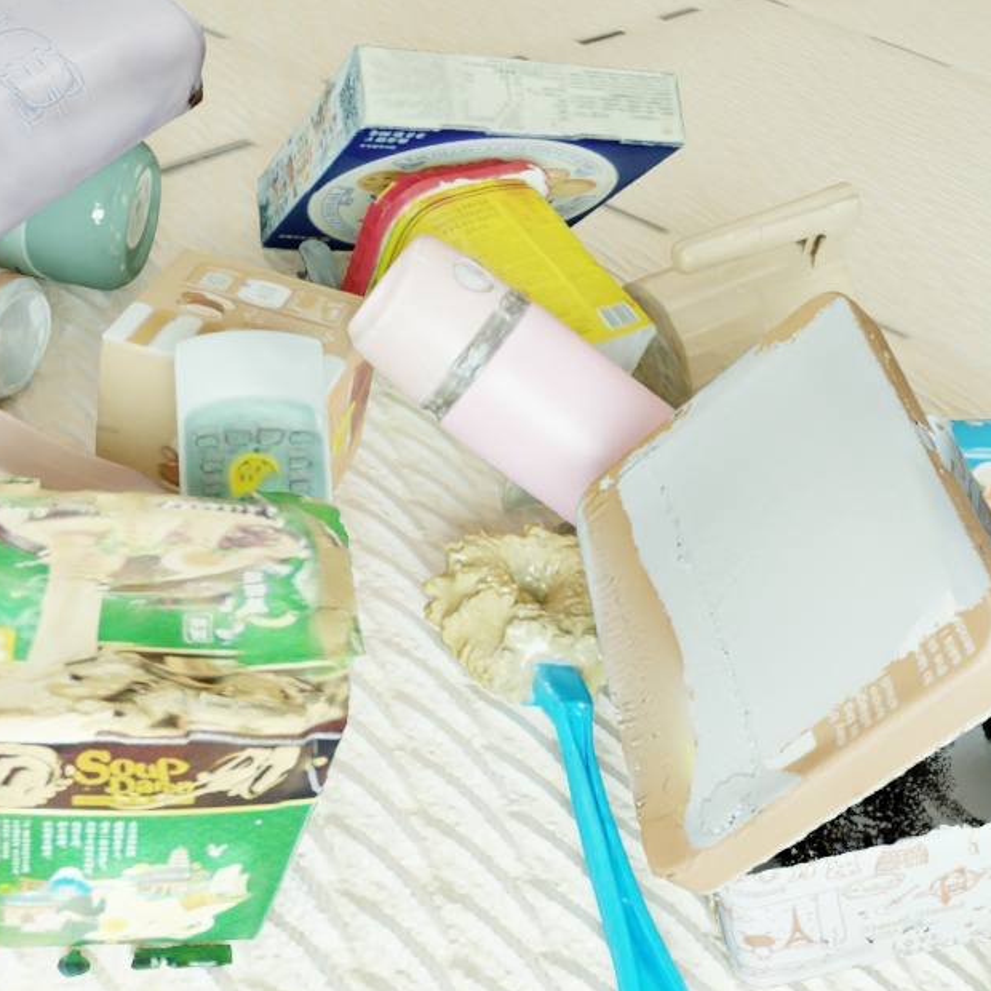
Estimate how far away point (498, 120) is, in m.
0.78
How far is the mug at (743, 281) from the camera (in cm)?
75.8
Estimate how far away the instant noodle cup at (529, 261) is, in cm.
72.1
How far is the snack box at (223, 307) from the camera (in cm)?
63.0
